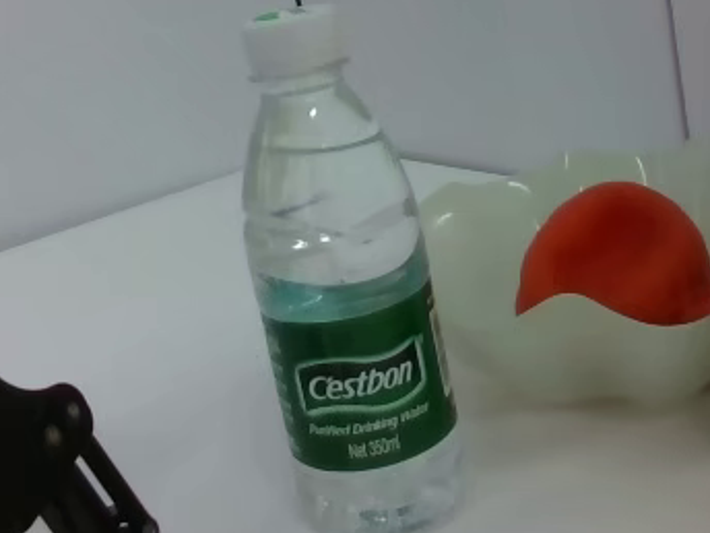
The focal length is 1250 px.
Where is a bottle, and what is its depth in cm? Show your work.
Pixel: (335, 240)
Opposite edges: (256, 289), (424, 256)
Apparent span = sqrt((424 - 256)^2 + (289 - 256)^2) = 171 px
Physical span: about 5.6 cm
Distance = focal length * physical span / apparent span = 1250 * 5.6 / 171 = 40.9 cm
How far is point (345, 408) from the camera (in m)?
0.41
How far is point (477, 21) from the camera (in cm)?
83.0
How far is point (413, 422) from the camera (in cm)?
41.0
